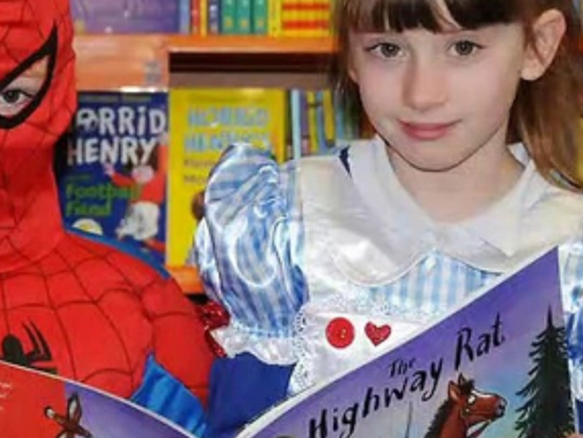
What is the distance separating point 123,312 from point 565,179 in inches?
17.1

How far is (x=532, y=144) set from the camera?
1.53 m

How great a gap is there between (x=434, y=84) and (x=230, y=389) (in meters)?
0.32

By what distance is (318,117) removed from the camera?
2441 mm

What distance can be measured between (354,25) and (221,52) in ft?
3.26

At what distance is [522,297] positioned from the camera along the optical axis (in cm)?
127

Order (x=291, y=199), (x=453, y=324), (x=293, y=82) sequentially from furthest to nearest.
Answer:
(x=293, y=82) > (x=291, y=199) > (x=453, y=324)

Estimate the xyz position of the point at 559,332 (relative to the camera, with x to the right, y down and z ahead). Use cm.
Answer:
(21, 9, 129)

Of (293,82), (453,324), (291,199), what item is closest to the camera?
(453,324)

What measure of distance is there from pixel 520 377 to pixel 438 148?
0.23m

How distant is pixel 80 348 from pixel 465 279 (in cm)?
36

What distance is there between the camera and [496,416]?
1271 millimetres

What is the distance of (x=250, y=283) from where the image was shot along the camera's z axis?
1.42 metres

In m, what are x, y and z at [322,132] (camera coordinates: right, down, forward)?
(0.05, -0.13, 2.44)

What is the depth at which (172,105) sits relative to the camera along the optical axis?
8.02 ft

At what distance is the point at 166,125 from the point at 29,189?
2.71 ft

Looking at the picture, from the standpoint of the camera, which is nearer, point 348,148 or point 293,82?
point 348,148

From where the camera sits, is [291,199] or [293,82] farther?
[293,82]

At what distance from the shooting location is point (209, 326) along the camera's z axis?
4.86 ft

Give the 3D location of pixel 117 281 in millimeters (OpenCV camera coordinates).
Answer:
(-167, 60, 1551)

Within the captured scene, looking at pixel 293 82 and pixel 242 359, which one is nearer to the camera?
pixel 242 359

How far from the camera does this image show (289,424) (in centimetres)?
121

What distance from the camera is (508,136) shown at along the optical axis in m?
1.56
